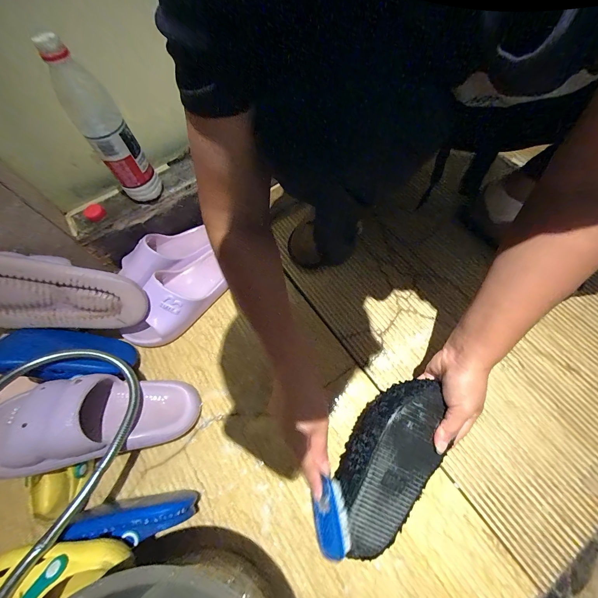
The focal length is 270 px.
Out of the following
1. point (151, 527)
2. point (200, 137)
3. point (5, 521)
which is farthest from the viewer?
point (5, 521)

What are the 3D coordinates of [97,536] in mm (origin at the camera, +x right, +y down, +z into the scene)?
(-234, 277, 320)

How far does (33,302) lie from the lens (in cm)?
41.3

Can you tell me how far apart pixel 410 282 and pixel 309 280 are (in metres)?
0.193

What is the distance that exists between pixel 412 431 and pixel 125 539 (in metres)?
0.369

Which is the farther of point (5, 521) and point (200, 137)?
point (5, 521)

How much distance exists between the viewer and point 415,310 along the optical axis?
504 mm

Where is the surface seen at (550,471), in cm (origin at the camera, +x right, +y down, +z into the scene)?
(36.2, 24.8, 39.5)

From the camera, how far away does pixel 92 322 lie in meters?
0.440

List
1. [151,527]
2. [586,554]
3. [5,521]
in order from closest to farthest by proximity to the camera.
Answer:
1. [151,527]
2. [586,554]
3. [5,521]

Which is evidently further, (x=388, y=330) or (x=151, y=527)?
(x=388, y=330)

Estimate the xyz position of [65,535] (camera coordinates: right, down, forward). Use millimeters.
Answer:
(-267, 270, 314)

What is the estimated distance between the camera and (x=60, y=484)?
39.7 centimetres

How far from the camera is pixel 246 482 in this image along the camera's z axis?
0.408m

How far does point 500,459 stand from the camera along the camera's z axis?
40.7 cm

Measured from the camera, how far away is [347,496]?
34.3 cm

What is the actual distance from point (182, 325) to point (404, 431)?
1.263ft

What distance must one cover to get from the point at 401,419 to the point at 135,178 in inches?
21.07

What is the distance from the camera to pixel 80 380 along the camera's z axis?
1.226 ft

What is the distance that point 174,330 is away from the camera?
1.569 feet

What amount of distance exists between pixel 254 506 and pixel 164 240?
0.499m

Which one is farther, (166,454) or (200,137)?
(166,454)

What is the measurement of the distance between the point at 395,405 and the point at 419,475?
3.68 inches
